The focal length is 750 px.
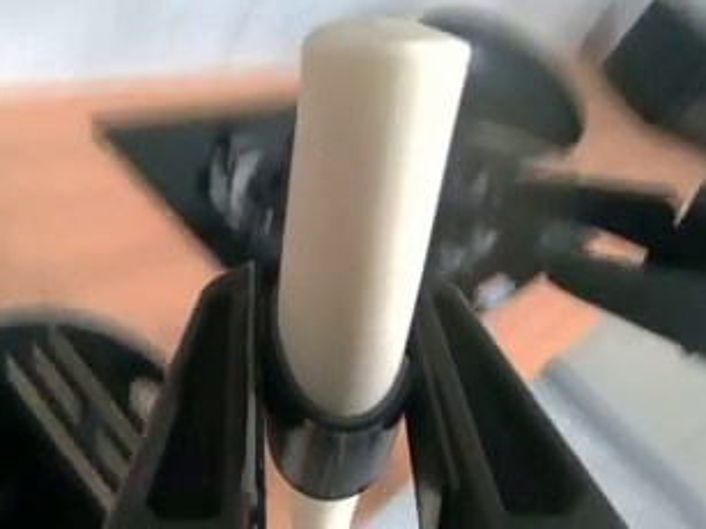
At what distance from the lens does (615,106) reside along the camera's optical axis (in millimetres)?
1788

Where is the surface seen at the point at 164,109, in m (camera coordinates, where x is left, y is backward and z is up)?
(0.215, -0.851, 0.176)

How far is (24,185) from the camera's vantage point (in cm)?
68.7

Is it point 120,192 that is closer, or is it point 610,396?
point 120,192

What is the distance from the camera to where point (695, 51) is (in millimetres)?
1759

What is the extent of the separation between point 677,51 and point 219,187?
137.5 centimetres

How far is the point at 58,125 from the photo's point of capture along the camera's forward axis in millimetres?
754

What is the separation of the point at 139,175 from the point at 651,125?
139.9cm

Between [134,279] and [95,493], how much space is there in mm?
430

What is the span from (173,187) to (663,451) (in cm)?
171.3

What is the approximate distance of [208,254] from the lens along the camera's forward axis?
2.488 feet

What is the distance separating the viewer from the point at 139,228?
736 millimetres

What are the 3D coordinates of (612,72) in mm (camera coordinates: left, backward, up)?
(-611, -1884, 451)

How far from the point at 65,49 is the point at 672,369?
169.2cm

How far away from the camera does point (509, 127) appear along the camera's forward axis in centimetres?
114.1

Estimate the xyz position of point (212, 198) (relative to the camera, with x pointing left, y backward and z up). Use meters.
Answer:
(0.147, -0.779, 0.068)

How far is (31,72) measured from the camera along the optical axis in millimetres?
775

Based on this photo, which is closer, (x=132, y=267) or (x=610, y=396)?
(x=132, y=267)

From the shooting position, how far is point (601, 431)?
2.11 meters

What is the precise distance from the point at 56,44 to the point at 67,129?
102mm
